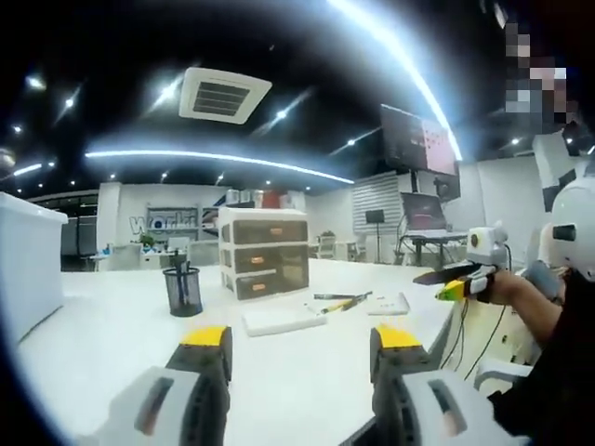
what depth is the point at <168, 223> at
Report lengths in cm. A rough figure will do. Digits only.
421
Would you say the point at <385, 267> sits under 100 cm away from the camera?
Yes
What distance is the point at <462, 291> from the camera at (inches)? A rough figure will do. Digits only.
8
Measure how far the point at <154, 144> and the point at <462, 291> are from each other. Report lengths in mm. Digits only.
4236
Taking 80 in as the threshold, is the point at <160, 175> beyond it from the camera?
Yes
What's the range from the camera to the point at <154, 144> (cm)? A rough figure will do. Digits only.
261
